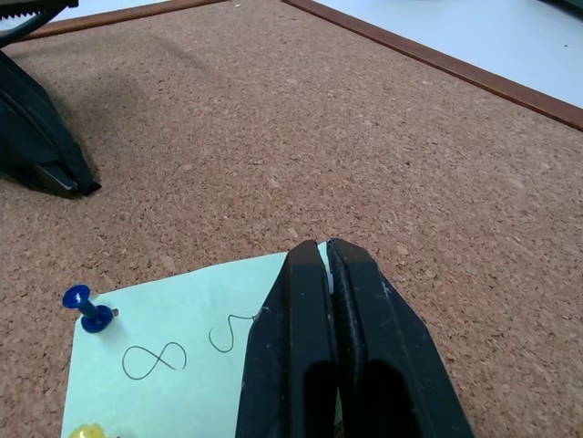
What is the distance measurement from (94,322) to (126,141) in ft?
0.286

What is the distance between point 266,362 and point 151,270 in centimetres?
6.3

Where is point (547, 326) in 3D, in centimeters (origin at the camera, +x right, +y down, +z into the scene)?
(7.3, 3.0, 10.0)

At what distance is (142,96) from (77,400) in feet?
0.479

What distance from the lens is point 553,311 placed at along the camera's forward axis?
103 millimetres

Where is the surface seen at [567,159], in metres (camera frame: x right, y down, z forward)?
(0.122, -0.026, 0.154)

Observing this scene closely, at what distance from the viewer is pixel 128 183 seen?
0.448ft

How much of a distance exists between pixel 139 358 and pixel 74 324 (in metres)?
0.023

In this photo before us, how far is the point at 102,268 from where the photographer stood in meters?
0.110

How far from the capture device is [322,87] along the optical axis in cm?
19.2

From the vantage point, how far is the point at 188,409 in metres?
0.083

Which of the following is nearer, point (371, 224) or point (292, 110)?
point (371, 224)

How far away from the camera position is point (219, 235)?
0.120 meters

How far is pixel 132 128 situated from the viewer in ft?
0.533

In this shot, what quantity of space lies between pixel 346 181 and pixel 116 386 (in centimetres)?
10.1

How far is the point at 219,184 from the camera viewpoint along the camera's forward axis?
0.137m

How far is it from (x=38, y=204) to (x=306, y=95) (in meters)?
0.129

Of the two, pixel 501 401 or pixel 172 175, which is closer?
pixel 501 401

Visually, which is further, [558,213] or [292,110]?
[292,110]

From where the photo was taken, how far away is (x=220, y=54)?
0.218 metres

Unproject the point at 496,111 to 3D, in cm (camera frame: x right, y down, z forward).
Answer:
(10.5, -5.4, 17.9)

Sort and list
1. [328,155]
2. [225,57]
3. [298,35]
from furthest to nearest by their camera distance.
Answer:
[298,35]
[225,57]
[328,155]

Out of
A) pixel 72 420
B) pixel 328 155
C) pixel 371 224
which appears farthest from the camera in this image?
pixel 328 155
